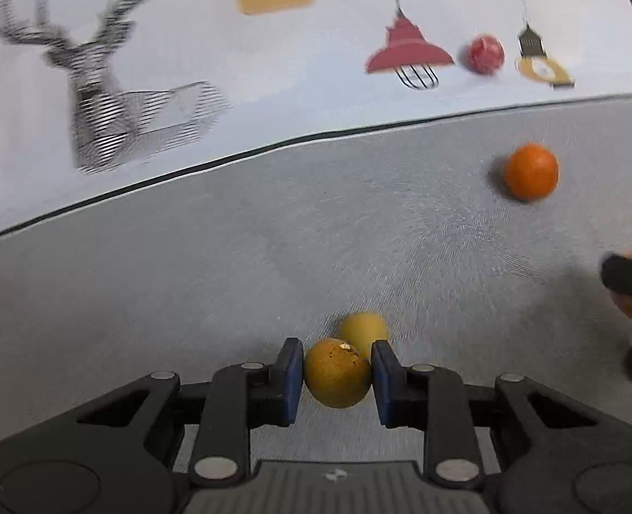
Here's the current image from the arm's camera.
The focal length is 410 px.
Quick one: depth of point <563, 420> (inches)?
2.9 inches.

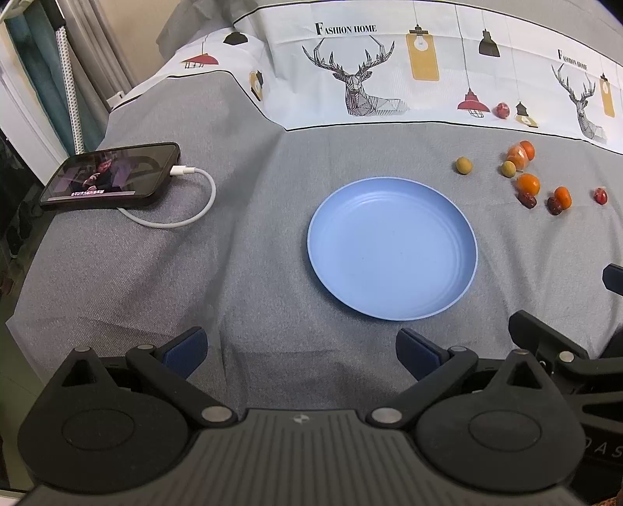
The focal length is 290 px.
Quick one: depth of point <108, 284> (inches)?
6.9 inches.

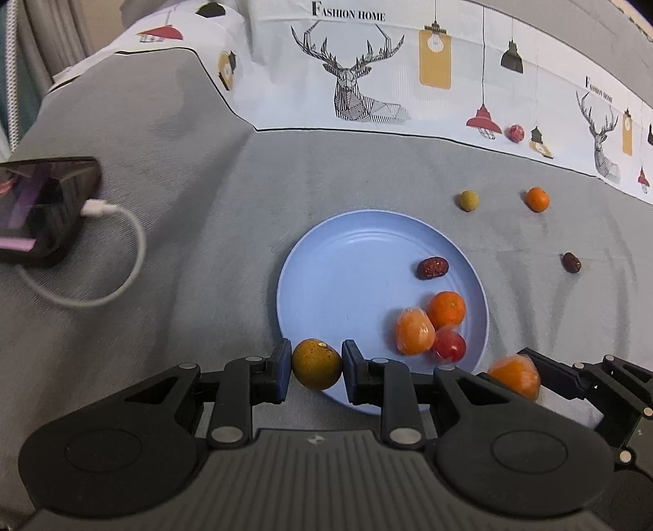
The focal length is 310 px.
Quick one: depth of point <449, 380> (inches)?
3.3 inches.

